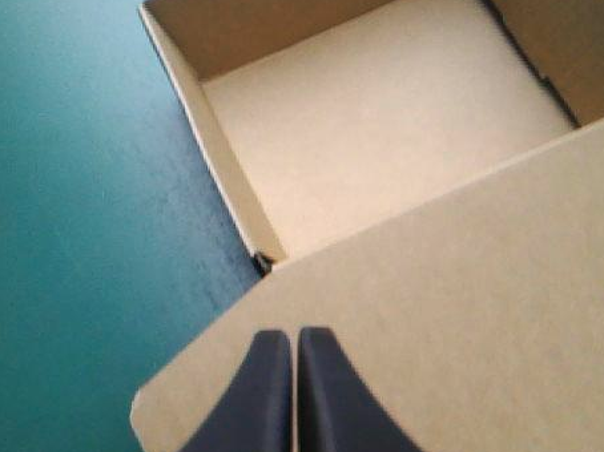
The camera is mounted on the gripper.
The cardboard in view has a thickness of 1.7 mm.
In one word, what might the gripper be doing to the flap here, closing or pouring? Closing
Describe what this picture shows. An open, empty brown cardboard box with its flap spread out lies on a blue-green surface, with dark gripper fingers at the bottom edge.
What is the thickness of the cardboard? The cardboard is 1.7 mm thick.
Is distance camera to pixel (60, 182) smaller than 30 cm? No.
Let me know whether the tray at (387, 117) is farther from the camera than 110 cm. No.
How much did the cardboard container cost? Can't tell from the photo.
